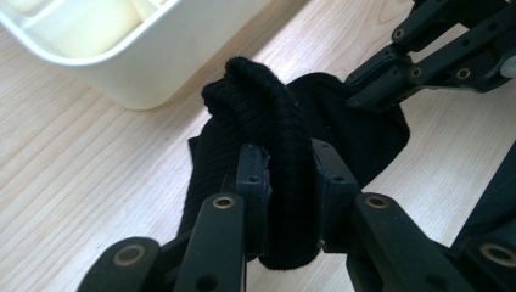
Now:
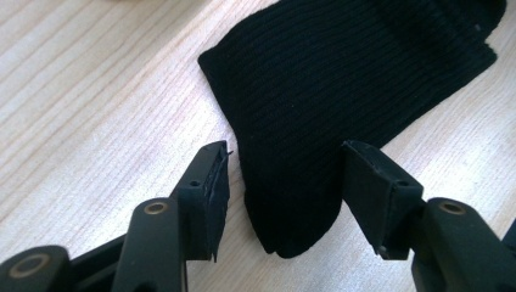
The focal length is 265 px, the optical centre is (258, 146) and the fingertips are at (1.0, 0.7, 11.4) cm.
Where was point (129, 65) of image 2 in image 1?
[148, 157]
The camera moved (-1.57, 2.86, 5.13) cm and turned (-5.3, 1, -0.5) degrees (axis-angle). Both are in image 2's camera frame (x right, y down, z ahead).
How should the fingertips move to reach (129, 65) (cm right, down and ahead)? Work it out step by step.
Match in image 1: (148, 157)
Lens distortion: small
Without the rotation = (148, 157) rotated by (5.3, -1, 0.5) degrees = (142, 131)
Shift in y = 131 − 65 = 66 px
Pixels from centre = 131 − 146 = -15 px
Depth = (focal length × move down − pixels from centre × move ahead) ÷ shift = (265 × 2.86 − (-15) × 5.13) ÷ 66 = (757.9 − (-76.95)) ÷ 66 = 834.85 ÷ 66 = 12.6 cm
Right of the camera = (x − centre x) × depth ÷ focal length = (129 − 258) × 12.6 ÷ 265 = -6.1 cm
Down from the camera = (y − centre y) × depth ÷ focal length = (65 − 146) × 12.6 ÷ 265 = -3.9 cm
From the fingertips = (right, down, depth) − fingertips = (-6.1, -3.9, 12.6) − (1.0, 0.7, 11.4) = (-7.1, -4.6, 1.2) cm
Between the fingers? no
